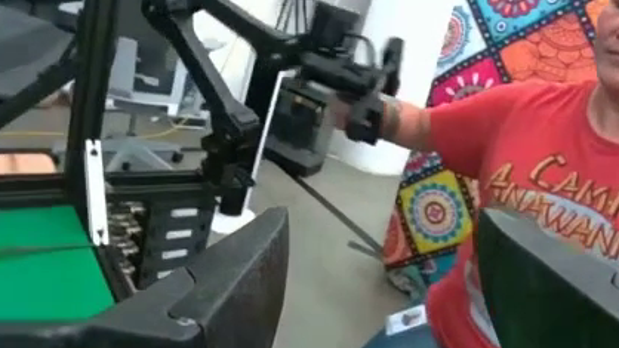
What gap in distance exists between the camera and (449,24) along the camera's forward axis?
1.921m

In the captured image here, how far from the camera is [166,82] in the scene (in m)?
2.436

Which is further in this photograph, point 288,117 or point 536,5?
point 288,117

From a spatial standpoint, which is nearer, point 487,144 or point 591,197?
point 591,197

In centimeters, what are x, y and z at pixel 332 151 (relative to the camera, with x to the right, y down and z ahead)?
(18.1, -17.5, 372.2)

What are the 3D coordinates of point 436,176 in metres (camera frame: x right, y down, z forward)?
(0.551, 0.012, 2.063)

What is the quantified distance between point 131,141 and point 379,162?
1.744 m

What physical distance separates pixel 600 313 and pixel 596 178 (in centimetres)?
67.1

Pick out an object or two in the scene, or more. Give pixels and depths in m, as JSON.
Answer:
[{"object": "red shirt", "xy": [573, 202], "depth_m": 0.642}]

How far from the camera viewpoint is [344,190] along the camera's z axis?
3317mm

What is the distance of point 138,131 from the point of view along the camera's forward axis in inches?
115.68

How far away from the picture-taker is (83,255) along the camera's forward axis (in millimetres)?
665

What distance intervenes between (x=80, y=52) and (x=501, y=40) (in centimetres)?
157.9

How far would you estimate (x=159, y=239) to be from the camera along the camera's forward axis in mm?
878

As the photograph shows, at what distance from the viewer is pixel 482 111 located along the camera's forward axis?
0.780 metres

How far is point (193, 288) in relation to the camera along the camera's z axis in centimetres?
7.1

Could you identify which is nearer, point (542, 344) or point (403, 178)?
point (542, 344)

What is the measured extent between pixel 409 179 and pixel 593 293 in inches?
84.33
